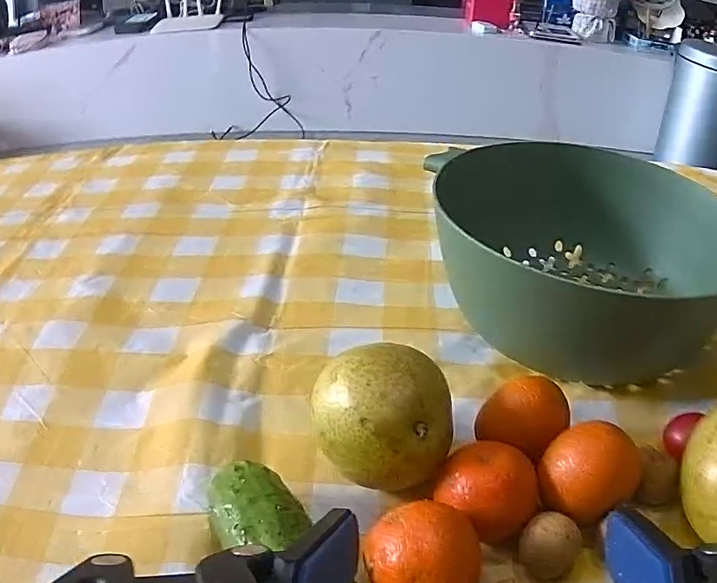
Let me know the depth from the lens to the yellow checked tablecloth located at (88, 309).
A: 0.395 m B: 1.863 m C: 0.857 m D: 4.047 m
A
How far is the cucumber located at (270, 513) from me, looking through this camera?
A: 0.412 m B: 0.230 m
B
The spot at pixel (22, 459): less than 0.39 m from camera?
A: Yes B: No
A
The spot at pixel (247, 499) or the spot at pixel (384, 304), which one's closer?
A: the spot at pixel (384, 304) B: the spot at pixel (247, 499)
B
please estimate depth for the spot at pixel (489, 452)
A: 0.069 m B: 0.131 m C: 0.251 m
C
